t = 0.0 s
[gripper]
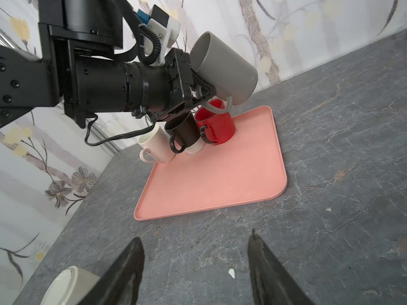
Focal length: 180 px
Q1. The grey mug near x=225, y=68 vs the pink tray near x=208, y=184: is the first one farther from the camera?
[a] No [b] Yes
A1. a

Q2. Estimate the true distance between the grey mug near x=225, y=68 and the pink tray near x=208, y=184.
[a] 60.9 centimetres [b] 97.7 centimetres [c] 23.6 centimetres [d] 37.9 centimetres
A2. c

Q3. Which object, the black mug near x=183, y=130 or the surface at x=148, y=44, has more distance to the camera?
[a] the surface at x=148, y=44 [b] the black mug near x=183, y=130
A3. b

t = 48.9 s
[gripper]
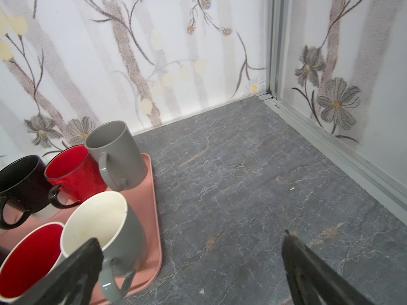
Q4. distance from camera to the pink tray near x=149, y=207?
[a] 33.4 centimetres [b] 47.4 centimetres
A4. a

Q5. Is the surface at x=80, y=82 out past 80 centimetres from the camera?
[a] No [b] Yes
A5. a

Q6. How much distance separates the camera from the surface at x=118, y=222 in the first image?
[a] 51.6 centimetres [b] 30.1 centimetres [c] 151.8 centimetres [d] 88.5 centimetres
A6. a

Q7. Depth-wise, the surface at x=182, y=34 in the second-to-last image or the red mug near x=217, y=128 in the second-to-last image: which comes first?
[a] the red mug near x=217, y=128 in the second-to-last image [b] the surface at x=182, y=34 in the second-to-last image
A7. a

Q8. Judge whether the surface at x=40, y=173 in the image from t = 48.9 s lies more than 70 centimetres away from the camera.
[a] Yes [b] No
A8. b

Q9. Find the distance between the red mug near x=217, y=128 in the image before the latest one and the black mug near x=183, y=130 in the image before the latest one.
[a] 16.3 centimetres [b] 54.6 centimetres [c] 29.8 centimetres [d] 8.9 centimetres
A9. d

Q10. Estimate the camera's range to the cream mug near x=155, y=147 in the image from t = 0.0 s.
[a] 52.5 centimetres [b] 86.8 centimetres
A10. a

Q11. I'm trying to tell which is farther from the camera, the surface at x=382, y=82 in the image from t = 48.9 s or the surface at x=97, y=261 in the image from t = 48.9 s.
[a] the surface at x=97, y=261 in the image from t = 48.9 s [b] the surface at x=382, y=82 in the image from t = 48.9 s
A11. b

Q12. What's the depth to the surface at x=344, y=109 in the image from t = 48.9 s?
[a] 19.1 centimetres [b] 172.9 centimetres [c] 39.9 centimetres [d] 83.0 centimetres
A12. c

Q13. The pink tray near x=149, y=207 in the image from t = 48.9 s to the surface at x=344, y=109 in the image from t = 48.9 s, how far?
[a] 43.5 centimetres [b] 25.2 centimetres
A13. a

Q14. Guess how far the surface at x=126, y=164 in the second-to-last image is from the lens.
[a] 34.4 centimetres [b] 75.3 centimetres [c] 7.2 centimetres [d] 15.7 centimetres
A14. b

